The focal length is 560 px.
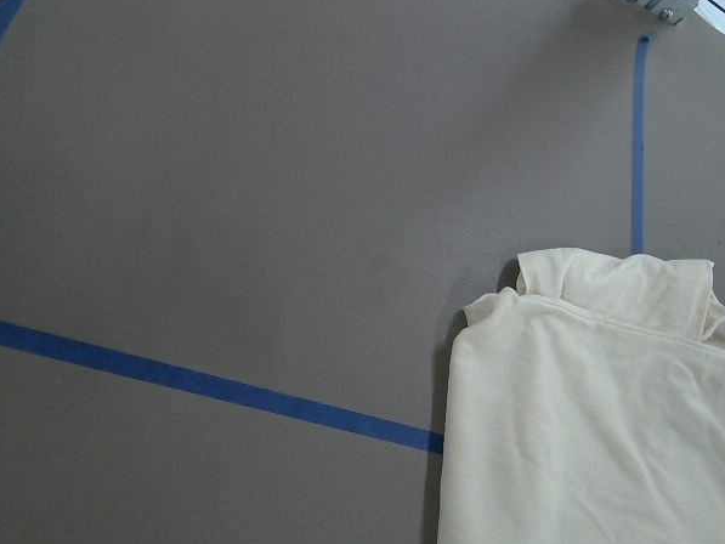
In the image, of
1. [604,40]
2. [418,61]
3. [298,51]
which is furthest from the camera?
[604,40]

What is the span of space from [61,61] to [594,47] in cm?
36.3

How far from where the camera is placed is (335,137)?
32.8 centimetres

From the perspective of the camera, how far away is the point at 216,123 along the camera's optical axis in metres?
0.31

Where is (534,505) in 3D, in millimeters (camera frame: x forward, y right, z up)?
(293, 90, -121)

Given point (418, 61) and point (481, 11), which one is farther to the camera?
point (481, 11)

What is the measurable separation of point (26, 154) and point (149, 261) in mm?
77

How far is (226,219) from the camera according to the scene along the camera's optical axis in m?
0.29

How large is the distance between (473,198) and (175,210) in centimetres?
17.4

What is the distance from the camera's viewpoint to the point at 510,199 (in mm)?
357

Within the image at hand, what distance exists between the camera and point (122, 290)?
0.866 ft

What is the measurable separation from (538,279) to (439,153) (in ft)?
0.32

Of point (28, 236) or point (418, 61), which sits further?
point (418, 61)

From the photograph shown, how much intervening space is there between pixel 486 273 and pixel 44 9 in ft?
0.92

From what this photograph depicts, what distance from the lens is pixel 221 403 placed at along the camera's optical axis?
0.26 meters

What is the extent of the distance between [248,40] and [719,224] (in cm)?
35.5

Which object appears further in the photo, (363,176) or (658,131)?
(658,131)

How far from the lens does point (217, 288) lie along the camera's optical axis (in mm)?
279

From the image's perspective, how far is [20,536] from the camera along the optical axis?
223 mm

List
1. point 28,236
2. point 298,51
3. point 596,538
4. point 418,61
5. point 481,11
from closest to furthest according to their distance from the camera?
1. point 28,236
2. point 596,538
3. point 298,51
4. point 418,61
5. point 481,11

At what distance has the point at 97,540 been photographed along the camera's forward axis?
0.759ft

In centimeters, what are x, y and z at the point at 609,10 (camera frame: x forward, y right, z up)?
(44.5, 19.6, 20.8)

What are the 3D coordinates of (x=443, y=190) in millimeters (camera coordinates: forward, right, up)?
(342, 49, 50)
